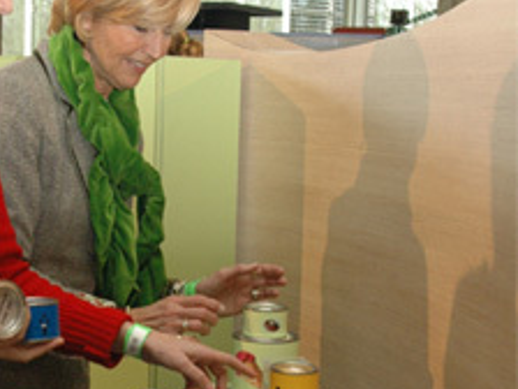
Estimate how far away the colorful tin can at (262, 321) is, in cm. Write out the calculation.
Edge pixels: (241, 320), (288, 320)
Physical size ≈ 8.2 cm
Size in the image = 288 − 241 = 47 px
Focal length ≈ 1200 px
Distance = focal length × physical size / size in the image = 1200 × 8.2 / 47 = 209.4 cm
